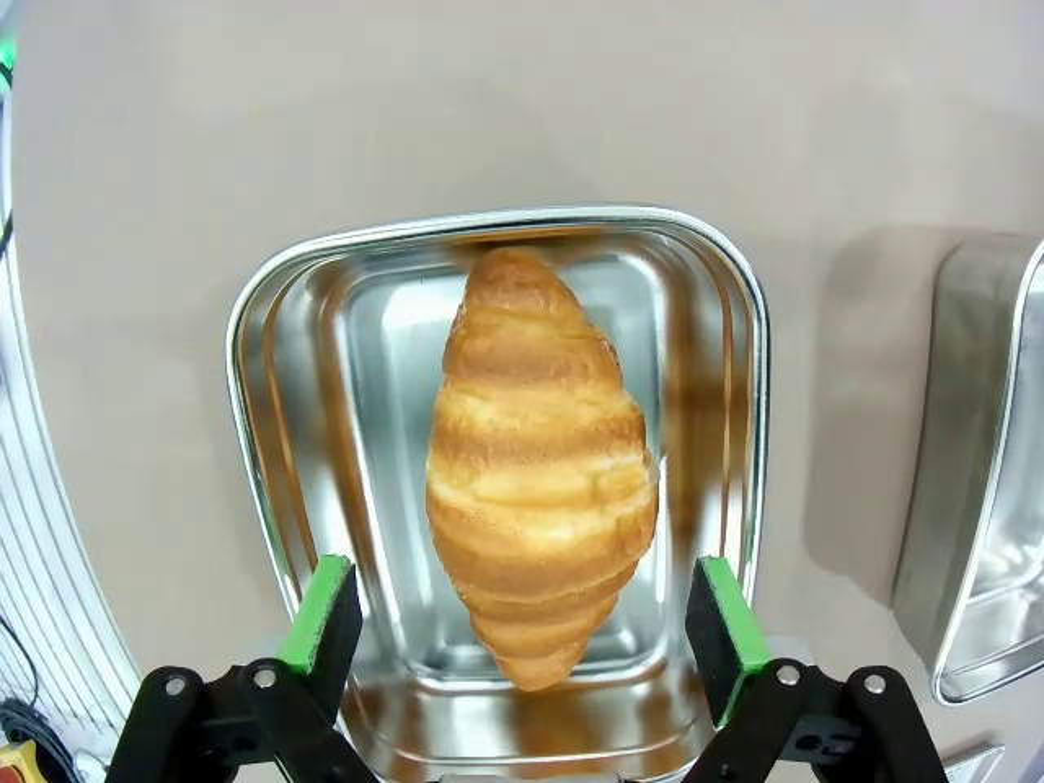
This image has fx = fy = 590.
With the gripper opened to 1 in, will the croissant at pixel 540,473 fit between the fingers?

no

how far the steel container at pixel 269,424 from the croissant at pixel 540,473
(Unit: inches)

approx 2.8 in

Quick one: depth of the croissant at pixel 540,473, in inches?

5.8 in, roughly.

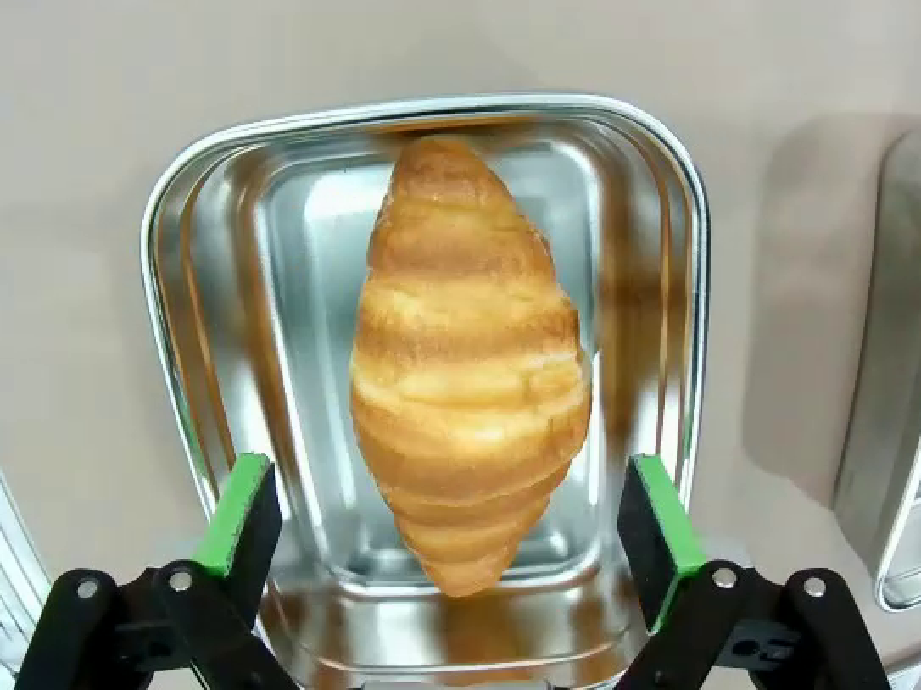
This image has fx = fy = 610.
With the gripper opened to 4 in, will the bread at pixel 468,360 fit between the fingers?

yes

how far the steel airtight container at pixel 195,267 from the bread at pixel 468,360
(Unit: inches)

approx 2.9 in

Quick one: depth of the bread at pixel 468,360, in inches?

5.8 in, roughly.

